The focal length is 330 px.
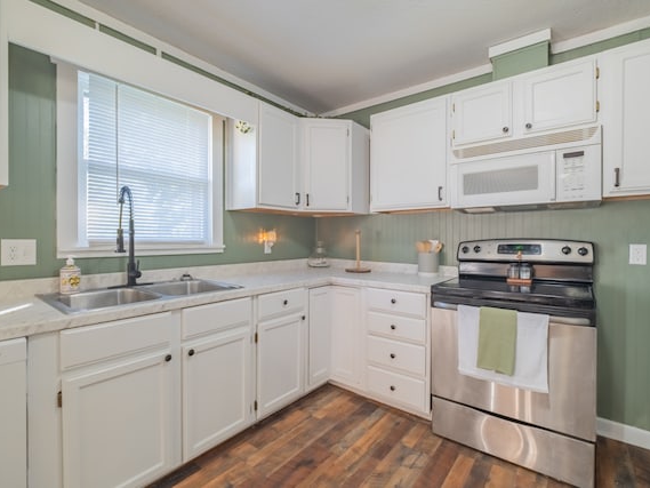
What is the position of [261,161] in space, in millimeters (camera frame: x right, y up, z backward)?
(-496, 635, -2510)

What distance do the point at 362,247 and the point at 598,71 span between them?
2070 millimetres

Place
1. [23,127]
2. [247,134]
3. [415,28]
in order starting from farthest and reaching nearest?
1. [247,134]
2. [415,28]
3. [23,127]

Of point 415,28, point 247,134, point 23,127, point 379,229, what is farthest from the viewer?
point 379,229

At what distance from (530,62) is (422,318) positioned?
1860 millimetres

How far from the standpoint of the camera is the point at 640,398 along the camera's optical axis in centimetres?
207

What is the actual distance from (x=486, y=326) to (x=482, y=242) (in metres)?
0.81

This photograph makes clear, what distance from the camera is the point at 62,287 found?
1697 millimetres

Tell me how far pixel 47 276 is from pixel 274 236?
1669 mm

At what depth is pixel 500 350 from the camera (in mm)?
1828

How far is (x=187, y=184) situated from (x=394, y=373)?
81.7 inches

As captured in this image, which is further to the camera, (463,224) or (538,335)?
(463,224)

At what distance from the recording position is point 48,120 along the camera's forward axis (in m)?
1.73

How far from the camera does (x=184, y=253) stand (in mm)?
2373

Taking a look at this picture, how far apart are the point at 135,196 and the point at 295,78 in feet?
5.22

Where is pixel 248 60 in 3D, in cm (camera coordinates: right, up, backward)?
(-58, 139, -245)

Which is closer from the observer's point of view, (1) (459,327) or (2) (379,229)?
(1) (459,327)

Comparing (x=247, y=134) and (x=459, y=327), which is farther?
(x=247, y=134)

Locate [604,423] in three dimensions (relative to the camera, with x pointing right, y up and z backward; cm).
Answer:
(180, -116, -215)

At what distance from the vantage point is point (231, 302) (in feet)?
6.33

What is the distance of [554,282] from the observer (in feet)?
7.18

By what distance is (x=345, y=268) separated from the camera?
337cm

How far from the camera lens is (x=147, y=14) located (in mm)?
1932
